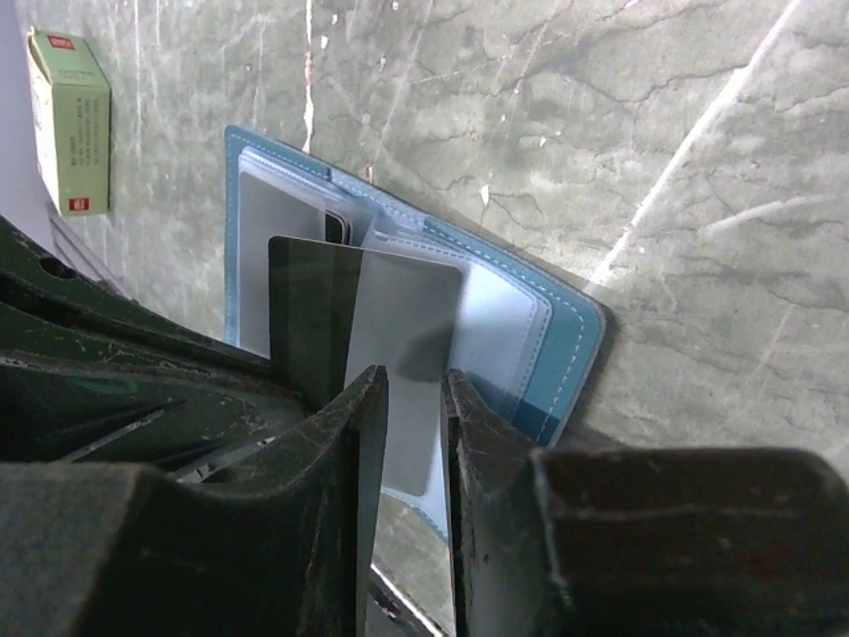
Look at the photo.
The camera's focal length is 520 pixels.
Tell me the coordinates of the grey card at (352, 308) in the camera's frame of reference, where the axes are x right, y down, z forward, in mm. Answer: (-25, -2, 160)
